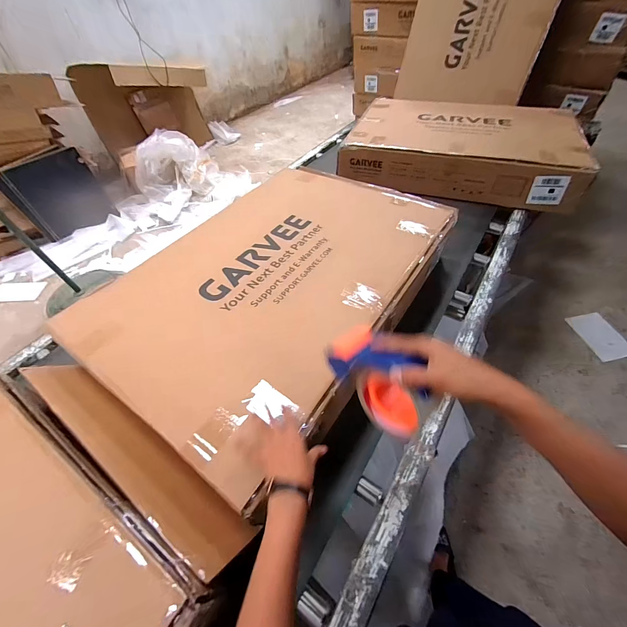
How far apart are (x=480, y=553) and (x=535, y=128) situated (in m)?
1.688

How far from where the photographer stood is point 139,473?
1.772 feet

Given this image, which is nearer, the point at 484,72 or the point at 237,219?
the point at 237,219

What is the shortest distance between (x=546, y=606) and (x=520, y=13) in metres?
2.368

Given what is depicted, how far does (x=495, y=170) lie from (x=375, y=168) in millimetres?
435

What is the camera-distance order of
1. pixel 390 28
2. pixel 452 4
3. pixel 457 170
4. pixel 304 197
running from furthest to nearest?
1. pixel 390 28
2. pixel 452 4
3. pixel 457 170
4. pixel 304 197

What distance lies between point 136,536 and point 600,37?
95.66 inches

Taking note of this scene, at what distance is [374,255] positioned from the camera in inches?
30.01

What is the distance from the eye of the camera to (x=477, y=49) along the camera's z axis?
1429mm

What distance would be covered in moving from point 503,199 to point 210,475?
1.273m

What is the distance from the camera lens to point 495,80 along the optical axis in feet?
4.650

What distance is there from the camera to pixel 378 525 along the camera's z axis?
0.543 m

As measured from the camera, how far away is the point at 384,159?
1.192 m

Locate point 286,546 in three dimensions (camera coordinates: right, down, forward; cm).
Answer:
(-3.1, 26.8, 34.2)

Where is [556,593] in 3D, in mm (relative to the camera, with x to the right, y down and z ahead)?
(902, 1041, 1103)

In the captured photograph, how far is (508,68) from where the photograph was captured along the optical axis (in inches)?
54.26

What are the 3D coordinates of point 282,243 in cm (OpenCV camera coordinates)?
(-8.3, -18.7, 80.0)

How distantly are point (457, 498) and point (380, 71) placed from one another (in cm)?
259.0

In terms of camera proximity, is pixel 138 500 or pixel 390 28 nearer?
pixel 138 500

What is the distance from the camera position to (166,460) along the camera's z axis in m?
0.589

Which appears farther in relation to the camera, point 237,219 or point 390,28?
point 390,28

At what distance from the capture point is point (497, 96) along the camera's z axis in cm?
143.3

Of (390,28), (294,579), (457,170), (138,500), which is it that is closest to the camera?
(294,579)
